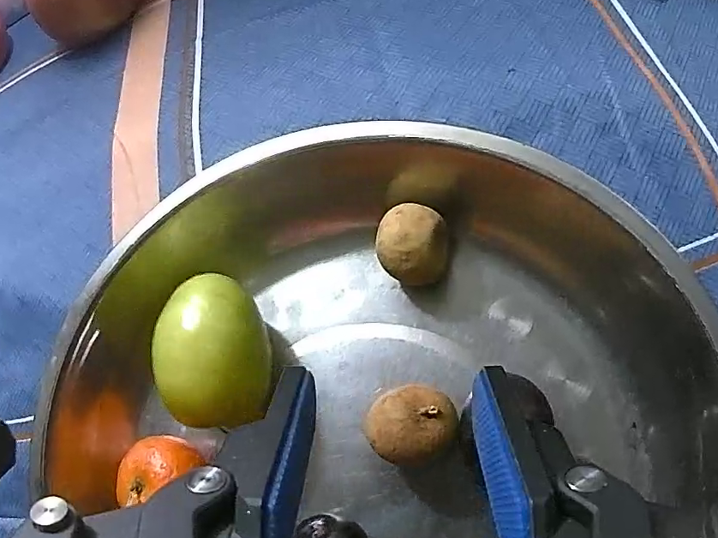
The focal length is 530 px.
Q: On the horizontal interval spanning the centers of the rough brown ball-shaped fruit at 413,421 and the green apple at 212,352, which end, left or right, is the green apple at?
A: Left
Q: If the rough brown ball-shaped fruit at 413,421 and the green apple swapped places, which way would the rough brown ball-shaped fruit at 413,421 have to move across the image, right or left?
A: Left
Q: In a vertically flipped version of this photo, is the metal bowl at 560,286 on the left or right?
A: Right
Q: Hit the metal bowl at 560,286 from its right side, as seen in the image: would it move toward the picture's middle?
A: Yes
